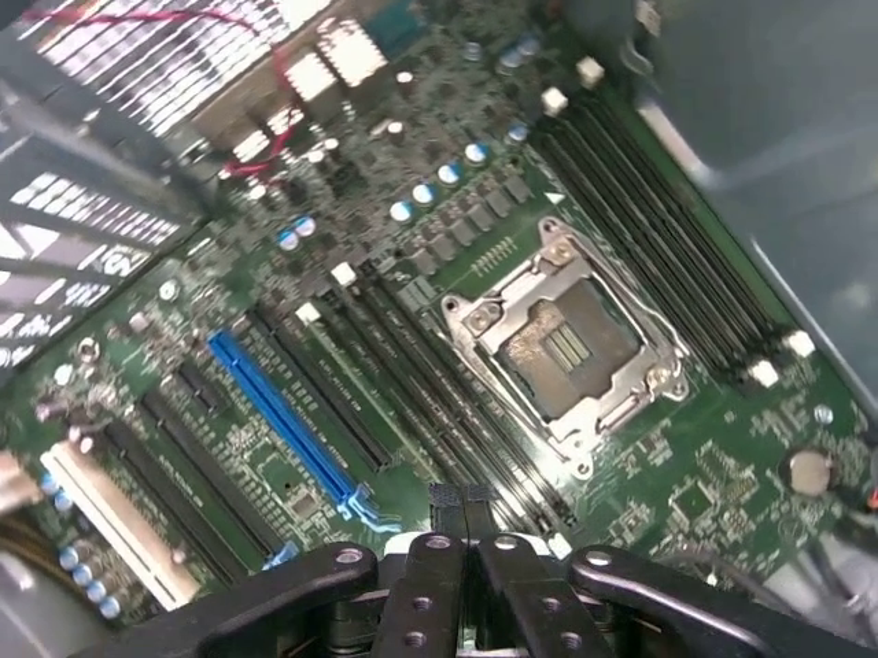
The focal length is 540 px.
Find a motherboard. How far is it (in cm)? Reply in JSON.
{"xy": [476, 284], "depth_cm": 24.2}
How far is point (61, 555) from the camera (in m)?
0.231
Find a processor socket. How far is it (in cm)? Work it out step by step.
Location: (563, 339)
Endpoints: (506, 403), (628, 285)
Size in the image = sqrt((628 - 506)**2 + (403 - 285)**2) = 170 px
Real size ~ 7.5 cm
Distance = focal length * real size / size in the image = 540 * 7.5 / 170 = 23.8 cm
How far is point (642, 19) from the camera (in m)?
0.205
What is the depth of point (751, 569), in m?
0.248
